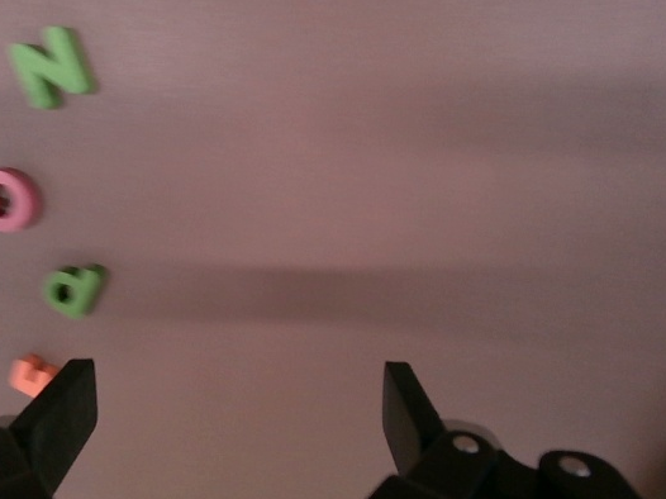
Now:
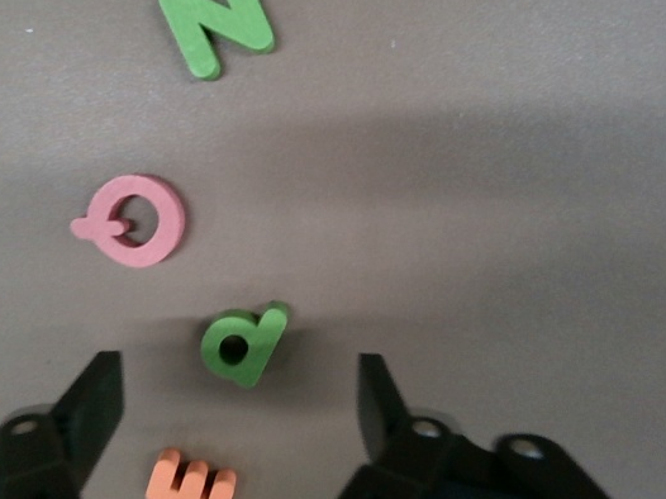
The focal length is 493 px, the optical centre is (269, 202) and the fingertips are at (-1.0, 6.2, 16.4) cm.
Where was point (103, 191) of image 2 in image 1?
out of view
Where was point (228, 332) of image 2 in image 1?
[61, 282]
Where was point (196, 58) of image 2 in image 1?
[34, 95]
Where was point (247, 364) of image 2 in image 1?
[74, 303]
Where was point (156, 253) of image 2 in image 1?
[17, 224]
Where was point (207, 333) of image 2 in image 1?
[46, 281]
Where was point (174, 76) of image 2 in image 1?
[22, 105]
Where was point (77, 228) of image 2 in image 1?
out of view
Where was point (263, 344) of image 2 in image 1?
[86, 292]
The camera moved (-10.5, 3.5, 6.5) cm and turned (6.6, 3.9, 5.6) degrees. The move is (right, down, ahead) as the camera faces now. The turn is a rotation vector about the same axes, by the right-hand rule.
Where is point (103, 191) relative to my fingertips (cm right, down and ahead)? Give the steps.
In image 1: out of view, so can't triangulate
Depth by eye ≈ 16.9 cm
Right of the camera = (x - centre x) × depth / focal length = (103 - 269) × 16.9 / 493 = -5.7 cm
Down from the camera = (y - centre y) × depth / focal length = (191 - 202) × 16.9 / 493 = -0.4 cm
From the fingertips = (right, down, depth) - fingertips = (-5.7, -0.4, 16.9) - (-1.0, 6.2, 16.4) = (-4.7, -6.6, 0.5) cm
Between the fingers? no
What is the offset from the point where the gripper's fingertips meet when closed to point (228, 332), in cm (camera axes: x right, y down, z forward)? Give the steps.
In image 1: (61, 282)
Lens distortion: small
Without the rotation = (61, 282) rotated by (-6.6, -3.9, -5.6) degrees = (26, 368)
Shift in x = 26 - 228 = -202 px
Pixels from centre = 26 - 269 = -243 px
Depth = (focal length × move right - pixels from centre × move ahead) / shift = (493 × (-10.5) - (-243) × 6.5) / (-202) = (-5176.5 - (-1579.5)) / (-202) = -3597 / (-202) = 17.8 cm
Right of the camera = (x - centre x) × depth / focal length = (228 - 269) × 17.8 / 493 = -1.5 cm
Down from the camera = (y - centre y) × depth / focal length = (332 - 202) × 17.8 / 493 = 4.7 cm
From the fingertips = (right, down, depth) - fingertips = (-1.5, 4.7, 17.8) - (-1.0, 6.2, 16.4) = (-0.5, -1.5, 1.4) cm
Between the fingers? no
